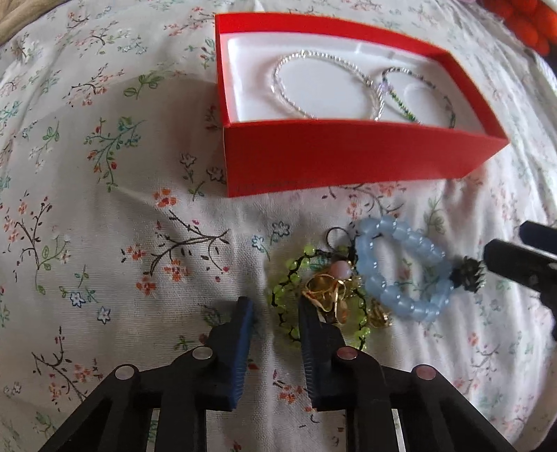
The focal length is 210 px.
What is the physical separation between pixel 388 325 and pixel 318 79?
138mm

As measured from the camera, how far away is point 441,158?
0.12 meters

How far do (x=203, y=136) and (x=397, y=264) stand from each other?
0.437 feet

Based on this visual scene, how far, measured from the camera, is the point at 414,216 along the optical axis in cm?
14.1

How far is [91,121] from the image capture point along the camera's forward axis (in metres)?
0.12

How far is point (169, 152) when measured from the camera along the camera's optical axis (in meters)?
0.12

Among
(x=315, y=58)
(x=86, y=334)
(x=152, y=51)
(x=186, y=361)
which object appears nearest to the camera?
(x=186, y=361)

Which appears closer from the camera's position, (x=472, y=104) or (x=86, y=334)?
(x=86, y=334)

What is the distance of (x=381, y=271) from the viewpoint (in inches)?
5.08

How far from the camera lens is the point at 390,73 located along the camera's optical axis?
12.9cm

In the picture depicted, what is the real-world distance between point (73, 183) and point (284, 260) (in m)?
0.13

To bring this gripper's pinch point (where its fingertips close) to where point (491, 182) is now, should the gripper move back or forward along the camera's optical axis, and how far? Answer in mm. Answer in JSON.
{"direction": "forward", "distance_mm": 27}

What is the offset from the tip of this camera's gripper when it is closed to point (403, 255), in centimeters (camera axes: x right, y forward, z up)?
(7.3, 0.4, 2.2)

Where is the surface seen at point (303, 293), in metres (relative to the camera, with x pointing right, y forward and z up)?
(0.012, 0.115, -0.029)

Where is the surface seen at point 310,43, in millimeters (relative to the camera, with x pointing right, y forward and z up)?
(19, 118, 112)

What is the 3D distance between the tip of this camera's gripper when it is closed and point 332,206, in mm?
57

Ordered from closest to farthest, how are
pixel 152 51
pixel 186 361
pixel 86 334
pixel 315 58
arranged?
pixel 186 361, pixel 86 334, pixel 315 58, pixel 152 51

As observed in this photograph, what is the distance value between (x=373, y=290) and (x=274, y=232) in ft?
0.20

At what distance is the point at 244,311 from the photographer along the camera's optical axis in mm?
100

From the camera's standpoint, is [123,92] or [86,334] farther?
[123,92]

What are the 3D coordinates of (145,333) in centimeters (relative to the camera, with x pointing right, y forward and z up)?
(-6.3, 10.0, -4.8)

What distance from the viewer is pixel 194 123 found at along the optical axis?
0.434ft

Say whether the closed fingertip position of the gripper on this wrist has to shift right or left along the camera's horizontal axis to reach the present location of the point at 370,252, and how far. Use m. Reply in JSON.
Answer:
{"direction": "right", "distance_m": 0.050}

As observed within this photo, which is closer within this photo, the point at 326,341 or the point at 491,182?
the point at 326,341

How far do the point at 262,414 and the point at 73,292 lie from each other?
0.12 metres

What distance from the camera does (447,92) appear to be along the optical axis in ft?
0.44

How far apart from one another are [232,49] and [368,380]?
15.7cm
